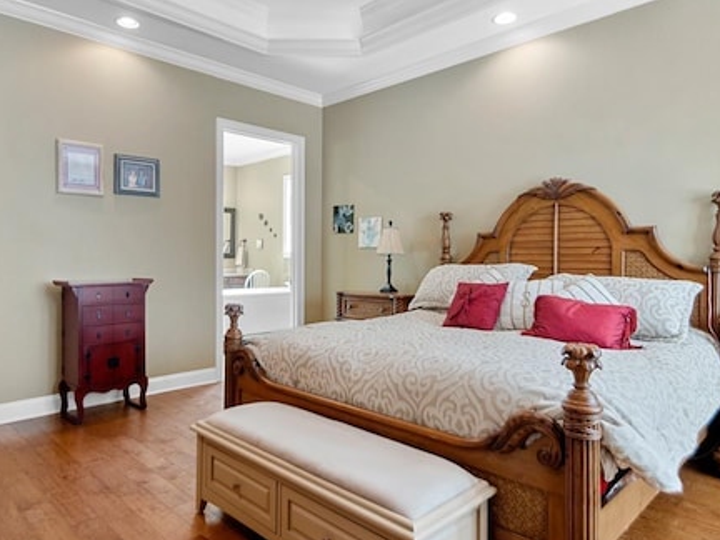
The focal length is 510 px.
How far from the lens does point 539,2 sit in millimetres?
3441

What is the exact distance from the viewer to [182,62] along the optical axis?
4208 millimetres

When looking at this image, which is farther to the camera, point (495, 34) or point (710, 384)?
point (495, 34)

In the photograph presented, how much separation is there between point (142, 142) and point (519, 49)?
3067 mm

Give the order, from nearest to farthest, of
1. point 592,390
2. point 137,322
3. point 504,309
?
point 592,390, point 504,309, point 137,322

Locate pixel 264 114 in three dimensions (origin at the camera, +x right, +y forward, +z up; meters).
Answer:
(-0.95, 4.90, 1.54)

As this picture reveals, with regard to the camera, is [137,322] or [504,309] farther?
[137,322]

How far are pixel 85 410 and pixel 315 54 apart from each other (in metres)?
3.35

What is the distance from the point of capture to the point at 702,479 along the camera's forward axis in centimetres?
279

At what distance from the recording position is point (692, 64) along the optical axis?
3.16 m

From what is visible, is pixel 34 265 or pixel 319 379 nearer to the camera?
pixel 319 379

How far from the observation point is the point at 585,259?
11.6ft

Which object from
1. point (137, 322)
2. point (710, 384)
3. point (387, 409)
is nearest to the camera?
point (387, 409)

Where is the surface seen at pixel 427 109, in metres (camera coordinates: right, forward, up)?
(0.60, 4.55, 1.45)

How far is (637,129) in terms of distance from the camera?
3.38 m

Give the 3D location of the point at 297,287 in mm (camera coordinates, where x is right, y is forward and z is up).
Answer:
(-666, 5344, -176)

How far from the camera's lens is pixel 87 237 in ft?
12.2

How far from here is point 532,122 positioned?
3.87 meters

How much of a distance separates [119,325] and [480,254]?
2.77 m

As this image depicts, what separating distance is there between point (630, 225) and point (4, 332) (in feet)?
13.9

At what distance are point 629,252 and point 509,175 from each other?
1064 millimetres

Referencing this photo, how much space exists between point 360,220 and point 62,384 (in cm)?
296

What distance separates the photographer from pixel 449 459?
6.03 ft
